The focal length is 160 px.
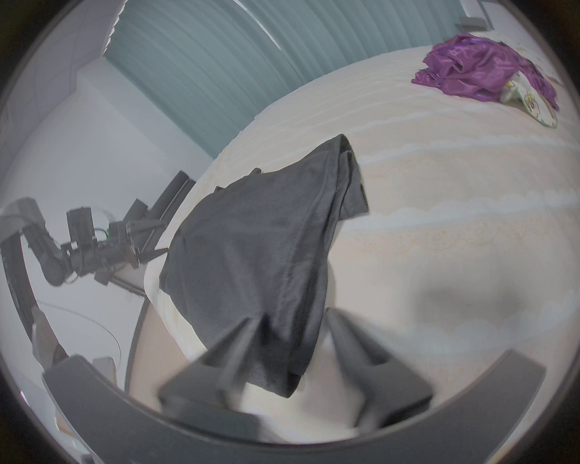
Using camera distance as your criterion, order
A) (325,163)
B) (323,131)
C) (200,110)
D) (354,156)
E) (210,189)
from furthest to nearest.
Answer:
(200,110)
(210,189)
(323,131)
(325,163)
(354,156)

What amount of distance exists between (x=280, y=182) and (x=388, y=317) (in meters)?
0.189

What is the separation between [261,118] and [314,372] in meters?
1.003

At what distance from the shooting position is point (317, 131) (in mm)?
237

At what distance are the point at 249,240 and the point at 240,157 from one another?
0.347m

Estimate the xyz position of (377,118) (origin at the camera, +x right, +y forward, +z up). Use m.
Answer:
(0.121, 0.168, 0.157)

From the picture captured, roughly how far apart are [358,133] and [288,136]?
0.568 feet

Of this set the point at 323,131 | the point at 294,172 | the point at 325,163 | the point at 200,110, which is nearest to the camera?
the point at 325,163

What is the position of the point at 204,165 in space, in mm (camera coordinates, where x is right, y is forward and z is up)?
(-1210, 1961, 961)

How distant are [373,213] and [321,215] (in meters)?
0.047

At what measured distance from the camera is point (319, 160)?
18.0 centimetres

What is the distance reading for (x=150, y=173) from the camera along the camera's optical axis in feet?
4.757

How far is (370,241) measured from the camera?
9.5cm

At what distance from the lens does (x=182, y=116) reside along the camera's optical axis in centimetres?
145.2

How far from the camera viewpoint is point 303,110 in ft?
1.226

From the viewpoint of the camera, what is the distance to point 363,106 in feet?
0.681

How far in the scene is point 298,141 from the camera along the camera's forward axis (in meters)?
0.254

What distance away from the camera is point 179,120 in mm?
1507

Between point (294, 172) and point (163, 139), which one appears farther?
point (163, 139)

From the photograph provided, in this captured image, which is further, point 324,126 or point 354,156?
point 324,126

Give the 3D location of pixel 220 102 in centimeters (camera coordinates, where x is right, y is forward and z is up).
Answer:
(-75.7, 131.8, 141.6)

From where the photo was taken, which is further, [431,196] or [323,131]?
[323,131]

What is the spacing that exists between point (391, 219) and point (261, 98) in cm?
180.1
